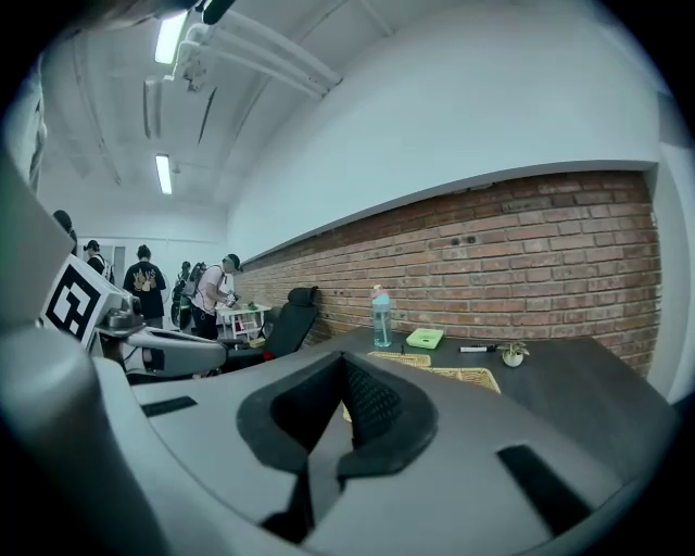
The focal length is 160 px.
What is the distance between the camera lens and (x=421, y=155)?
621 mm

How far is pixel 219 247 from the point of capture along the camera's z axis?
3.414 metres

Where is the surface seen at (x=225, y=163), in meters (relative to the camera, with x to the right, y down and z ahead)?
(-2.167, -1.975, 2.171)

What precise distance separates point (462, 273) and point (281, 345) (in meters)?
1.190

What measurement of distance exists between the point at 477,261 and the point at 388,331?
510 millimetres

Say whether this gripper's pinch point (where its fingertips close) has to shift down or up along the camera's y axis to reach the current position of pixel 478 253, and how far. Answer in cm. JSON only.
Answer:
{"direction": "up", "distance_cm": 14.6}

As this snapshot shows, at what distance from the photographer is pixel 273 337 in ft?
3.967

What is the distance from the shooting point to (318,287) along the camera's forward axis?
1.322 metres

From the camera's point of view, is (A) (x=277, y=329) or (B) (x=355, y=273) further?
(A) (x=277, y=329)

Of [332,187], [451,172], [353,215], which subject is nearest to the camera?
[451,172]

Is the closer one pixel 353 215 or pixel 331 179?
pixel 353 215

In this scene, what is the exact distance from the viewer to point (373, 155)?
31.23 inches

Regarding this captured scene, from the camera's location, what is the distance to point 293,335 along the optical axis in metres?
1.068

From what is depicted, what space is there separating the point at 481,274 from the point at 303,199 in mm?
1288

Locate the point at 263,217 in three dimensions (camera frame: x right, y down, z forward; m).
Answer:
(-1.028, -0.696, 1.817)

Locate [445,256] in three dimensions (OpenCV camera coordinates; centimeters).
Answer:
(46.5, -8.5, 70.8)

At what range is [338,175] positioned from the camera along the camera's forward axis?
0.974 metres

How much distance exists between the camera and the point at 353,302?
1086mm

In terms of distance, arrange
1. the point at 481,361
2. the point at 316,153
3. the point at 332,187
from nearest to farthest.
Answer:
the point at 481,361, the point at 332,187, the point at 316,153

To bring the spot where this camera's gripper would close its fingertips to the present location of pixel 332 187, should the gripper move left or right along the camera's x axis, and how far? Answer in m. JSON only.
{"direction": "left", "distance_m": 0.090}

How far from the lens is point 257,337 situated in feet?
5.846

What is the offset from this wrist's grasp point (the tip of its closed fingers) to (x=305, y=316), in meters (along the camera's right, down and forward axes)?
(-0.288, 0.242, 1.008)

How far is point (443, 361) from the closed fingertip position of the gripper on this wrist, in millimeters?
578

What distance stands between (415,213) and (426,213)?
0.058 metres

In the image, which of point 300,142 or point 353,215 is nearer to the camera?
point 353,215

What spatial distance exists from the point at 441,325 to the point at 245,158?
343.2cm

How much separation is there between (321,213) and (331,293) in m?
0.586
